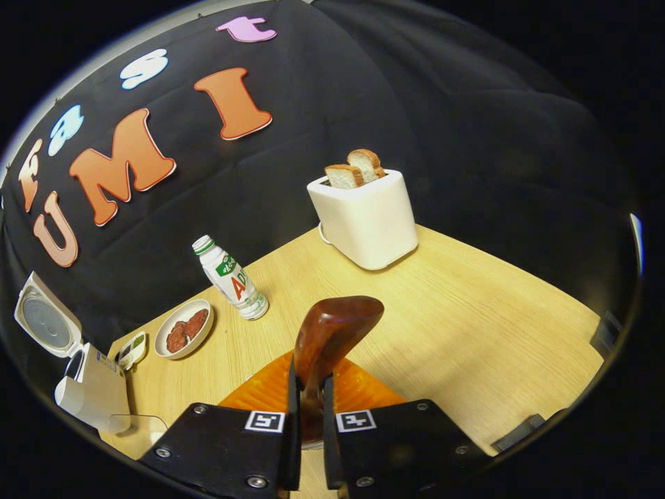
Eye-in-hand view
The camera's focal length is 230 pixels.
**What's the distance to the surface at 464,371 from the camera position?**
~0.171 meters

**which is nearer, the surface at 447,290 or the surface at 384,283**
The surface at 447,290

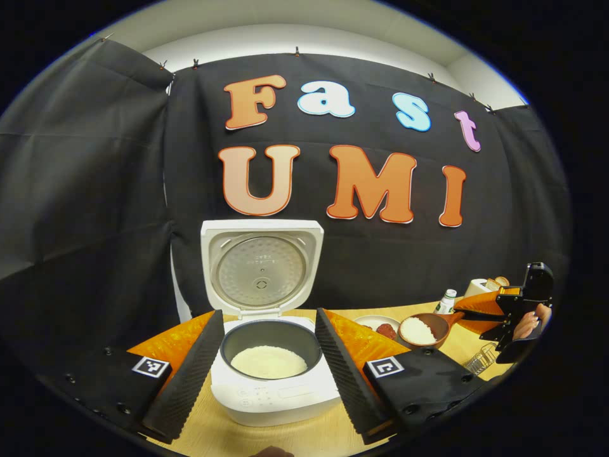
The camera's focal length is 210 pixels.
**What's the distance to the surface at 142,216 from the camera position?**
~0.593 meters

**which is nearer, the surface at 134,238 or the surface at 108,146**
The surface at 108,146

